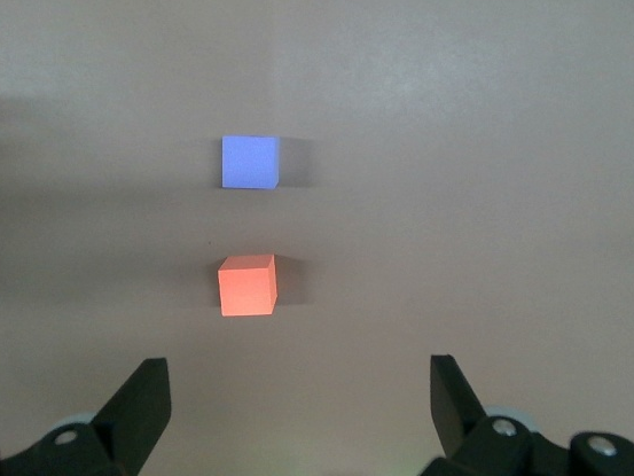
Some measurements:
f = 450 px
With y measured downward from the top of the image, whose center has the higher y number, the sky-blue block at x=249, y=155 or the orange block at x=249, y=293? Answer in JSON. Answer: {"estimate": "the orange block"}
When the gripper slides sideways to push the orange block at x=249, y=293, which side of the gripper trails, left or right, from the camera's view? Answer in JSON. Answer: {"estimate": "right"}
